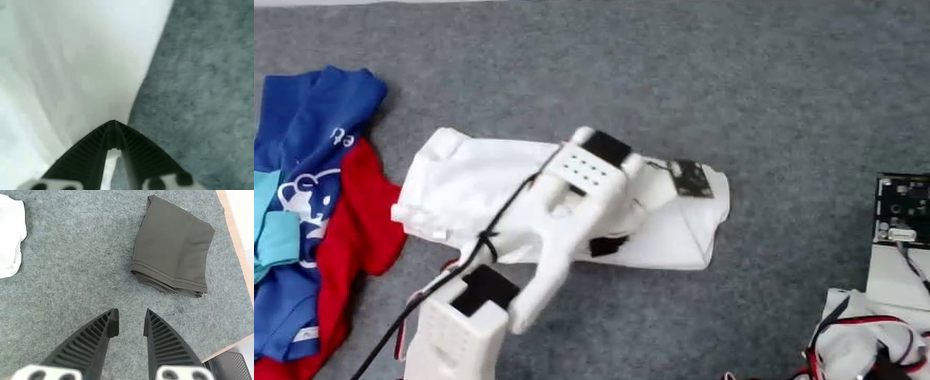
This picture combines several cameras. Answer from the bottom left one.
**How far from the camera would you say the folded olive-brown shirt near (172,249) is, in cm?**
33.8

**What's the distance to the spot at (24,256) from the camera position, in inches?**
10.4

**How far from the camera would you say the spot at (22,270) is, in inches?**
10.3

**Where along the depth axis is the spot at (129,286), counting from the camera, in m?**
0.316

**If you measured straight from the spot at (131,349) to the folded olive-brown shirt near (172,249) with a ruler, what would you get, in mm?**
195

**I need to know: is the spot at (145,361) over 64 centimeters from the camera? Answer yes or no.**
No

